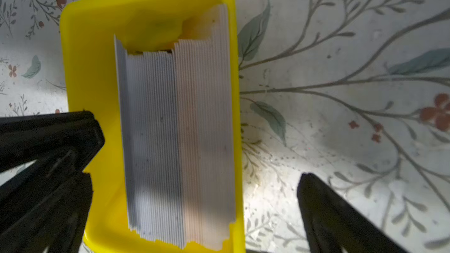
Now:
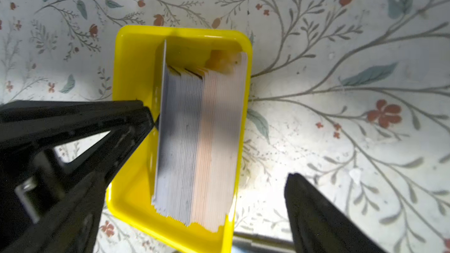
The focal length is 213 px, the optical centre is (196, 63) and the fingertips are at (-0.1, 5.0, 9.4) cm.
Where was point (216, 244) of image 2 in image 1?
out of view
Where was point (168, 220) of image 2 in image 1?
[158, 245]
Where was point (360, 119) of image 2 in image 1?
[410, 119]
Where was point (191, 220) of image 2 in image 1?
[186, 240]
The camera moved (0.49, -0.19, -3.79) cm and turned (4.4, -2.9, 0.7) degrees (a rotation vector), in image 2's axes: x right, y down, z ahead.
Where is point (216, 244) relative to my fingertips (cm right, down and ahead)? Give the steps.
In image 1: out of view, so can't triangulate
Depth by eye ≈ 12.8 cm
Right of the camera ≈ 1.3 cm
Down from the camera ≈ 10.2 cm
From the fingertips = (right, down, depth) - fingertips = (1.3, 10.2, 12.8) - (-0.1, 5.0, 9.4) = (1.4, 5.2, 3.4) cm
Between the fingers? no
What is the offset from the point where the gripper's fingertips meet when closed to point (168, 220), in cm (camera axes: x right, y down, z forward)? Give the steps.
In image 1: (158, 245)
Lens distortion: small
Corrected for the turn = (158, 245) rotated by (-4.4, 2.9, -0.7) degrees = (169, 274)
Shift in y = 274 - 220 = 54 px
Pixels from centre = 274 - 63 = 211 px
Depth = (focal length · move down - pixels from centre · move ahead) / shift = (213 · (-0.19) - 211 · (-3.79)) / 54 = (-40.47 - (-799.69)) / 54 = 759.22 / 54 = 14.1 cm
Right of the camera ≈ -1.8 cm
Down from the camera ≈ 9.8 cm
From the fingertips = (right, down, depth) - fingertips = (-1.8, 9.8, 14.1) - (-0.1, 5.0, 9.4) = (-1.7, 4.8, 4.7) cm
Between the fingers? no
